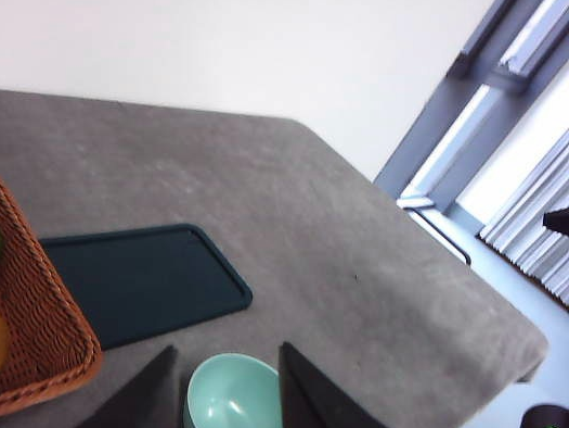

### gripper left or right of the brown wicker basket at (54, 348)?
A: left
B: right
B

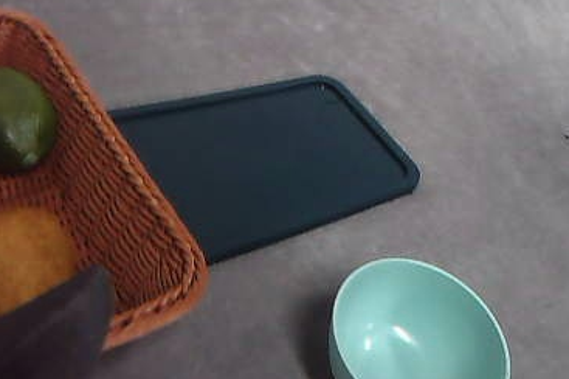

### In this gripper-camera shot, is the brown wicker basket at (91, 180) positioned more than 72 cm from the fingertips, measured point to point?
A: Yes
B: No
B

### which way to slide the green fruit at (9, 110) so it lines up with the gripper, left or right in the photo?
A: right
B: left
A

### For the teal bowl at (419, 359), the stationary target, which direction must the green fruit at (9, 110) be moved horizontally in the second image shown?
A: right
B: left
A

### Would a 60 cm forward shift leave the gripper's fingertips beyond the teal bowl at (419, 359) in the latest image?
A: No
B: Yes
B

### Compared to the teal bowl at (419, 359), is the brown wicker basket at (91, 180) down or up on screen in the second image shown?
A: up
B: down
A

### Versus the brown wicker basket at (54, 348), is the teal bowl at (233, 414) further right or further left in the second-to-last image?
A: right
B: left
A

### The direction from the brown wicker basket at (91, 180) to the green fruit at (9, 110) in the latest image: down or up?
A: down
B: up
B

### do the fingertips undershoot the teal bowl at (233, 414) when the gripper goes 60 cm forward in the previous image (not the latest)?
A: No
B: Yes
A

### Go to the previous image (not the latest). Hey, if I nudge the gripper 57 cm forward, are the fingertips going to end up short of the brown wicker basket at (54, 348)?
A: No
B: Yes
A

